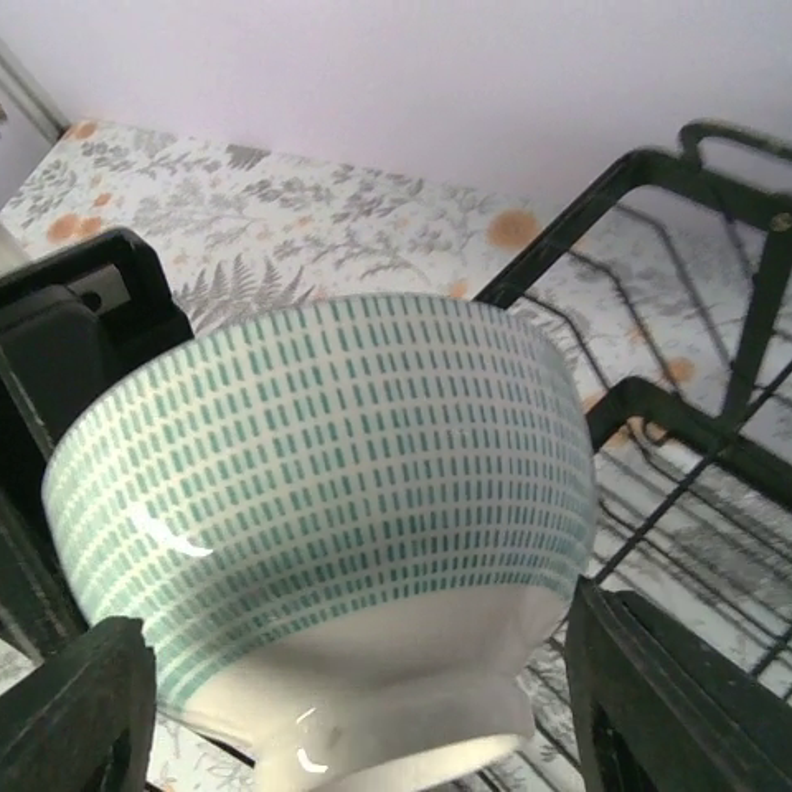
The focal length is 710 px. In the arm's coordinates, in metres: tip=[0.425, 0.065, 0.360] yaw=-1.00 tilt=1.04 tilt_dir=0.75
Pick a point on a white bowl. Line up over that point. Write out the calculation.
White bowl: pixel (320, 490)
Spot straight below the gripper: (369, 664)
Error right in the image ≈ -0.003 m
Error up in the image ≈ 0.021 m
Image right, in the arm's axes = (cos(yaw), sin(yaw)) = (cos(-1.00), sin(-1.00)) = (0.540, -0.841)
Image up, in the arm's axes = (-sin(yaw), cos(yaw)) = (0.841, 0.540)
Move = error right × image right + error up × image up = -0.003 × (0.540, -0.841) + 0.021 × (0.841, 0.540) = (0.016, 0.014) m
New position = tip + move = (0.425, 0.065) + (0.016, 0.014) = (0.441, 0.079) m
Length of the move = √(0.016² + 0.014²) = 0.021 m
Lined up already (within 0.02 m)? 0.021 ≥ 0.02, so no
